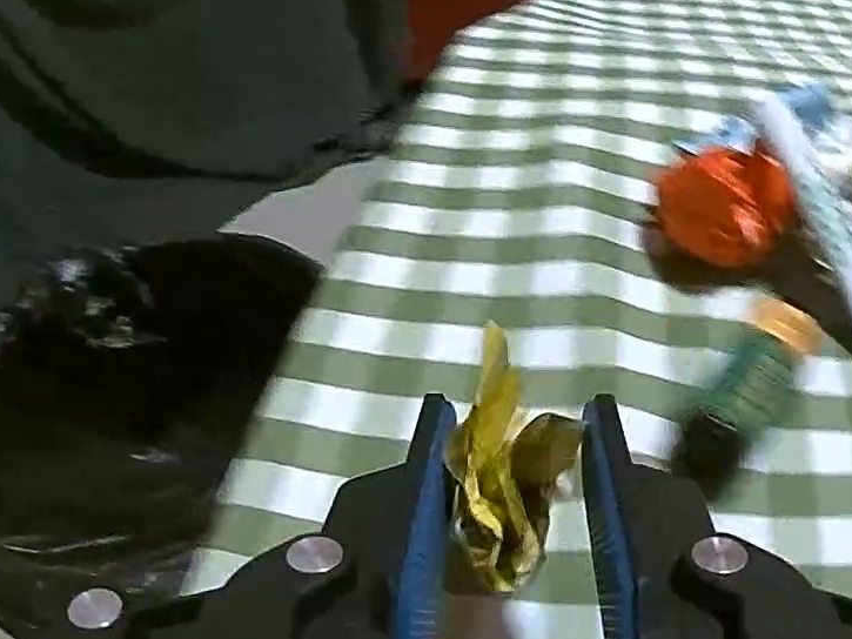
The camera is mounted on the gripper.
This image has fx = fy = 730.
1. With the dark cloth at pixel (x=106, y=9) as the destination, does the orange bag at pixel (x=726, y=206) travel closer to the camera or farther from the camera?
Farther.
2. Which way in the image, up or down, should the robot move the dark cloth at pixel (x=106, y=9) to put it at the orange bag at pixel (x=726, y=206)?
Down.
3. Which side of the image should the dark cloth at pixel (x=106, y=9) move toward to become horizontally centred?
Right.
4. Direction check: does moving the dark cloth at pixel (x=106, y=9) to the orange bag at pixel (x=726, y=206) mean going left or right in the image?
Right.
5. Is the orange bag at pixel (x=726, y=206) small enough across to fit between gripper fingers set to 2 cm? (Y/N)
N.
